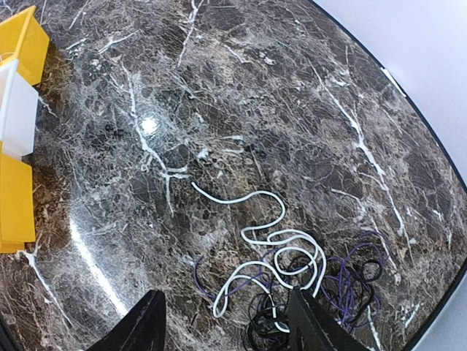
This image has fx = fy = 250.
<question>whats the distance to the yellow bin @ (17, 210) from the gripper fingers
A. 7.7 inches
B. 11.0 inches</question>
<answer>B</answer>
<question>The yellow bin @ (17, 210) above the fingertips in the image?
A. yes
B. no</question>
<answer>A</answer>
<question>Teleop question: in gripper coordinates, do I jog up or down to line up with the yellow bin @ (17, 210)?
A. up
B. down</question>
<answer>B</answer>
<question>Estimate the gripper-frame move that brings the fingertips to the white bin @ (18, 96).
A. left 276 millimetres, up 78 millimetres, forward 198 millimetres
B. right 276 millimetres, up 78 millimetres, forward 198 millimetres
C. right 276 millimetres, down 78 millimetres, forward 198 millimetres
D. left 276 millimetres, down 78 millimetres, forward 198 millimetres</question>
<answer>A</answer>
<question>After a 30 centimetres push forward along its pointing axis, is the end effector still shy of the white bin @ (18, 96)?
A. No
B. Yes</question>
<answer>A</answer>
